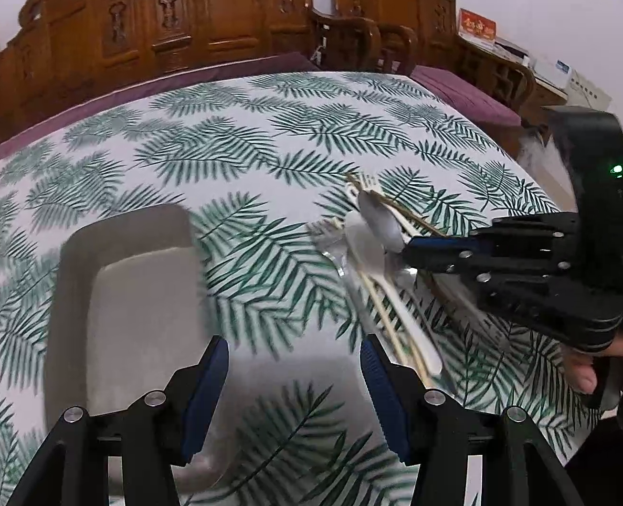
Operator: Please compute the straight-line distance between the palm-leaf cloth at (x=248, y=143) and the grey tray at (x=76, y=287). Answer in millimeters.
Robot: approx 279 mm
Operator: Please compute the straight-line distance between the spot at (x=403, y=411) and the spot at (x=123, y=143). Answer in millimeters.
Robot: approx 499 mm
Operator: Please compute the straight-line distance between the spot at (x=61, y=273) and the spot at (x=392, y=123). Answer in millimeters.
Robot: approx 492 mm
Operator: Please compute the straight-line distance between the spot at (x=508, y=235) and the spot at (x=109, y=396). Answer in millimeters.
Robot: approx 310 mm
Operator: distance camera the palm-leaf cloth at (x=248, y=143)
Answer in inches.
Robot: Roughly 14.7 in.
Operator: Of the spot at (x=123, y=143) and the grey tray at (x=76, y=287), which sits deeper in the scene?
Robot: The spot at (x=123, y=143) is further.
